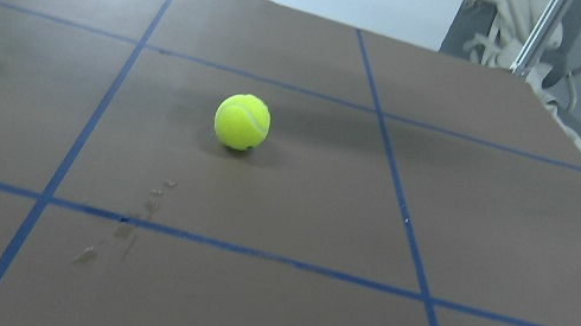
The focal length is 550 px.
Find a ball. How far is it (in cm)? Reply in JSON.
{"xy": [242, 116], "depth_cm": 65.2}
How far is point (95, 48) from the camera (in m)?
0.81
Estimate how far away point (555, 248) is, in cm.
71.8
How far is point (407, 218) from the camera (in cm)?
67.7
